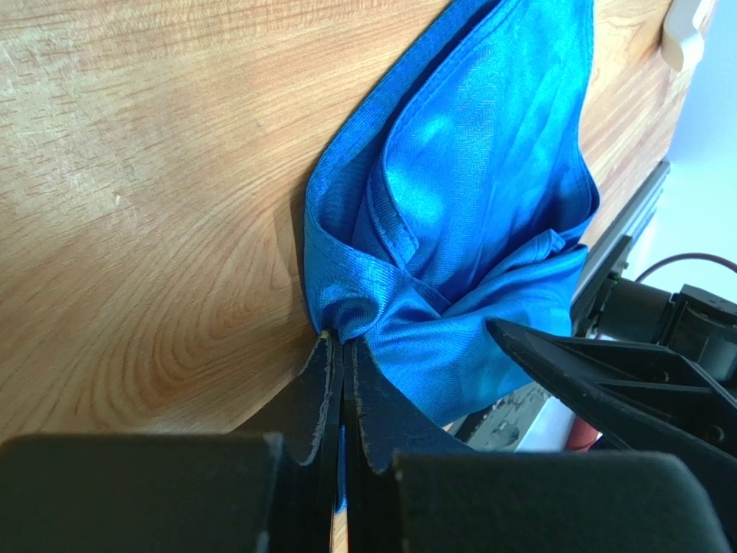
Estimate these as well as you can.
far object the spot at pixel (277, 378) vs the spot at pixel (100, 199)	spot at pixel (277, 378)
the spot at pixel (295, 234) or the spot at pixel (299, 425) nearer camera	spot at pixel (299, 425)
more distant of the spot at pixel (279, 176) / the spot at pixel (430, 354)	spot at pixel (430, 354)
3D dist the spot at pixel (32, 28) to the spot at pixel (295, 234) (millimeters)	71
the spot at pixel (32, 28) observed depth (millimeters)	68
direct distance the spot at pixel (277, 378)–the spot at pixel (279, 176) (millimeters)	60
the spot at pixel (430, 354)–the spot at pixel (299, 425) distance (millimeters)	103
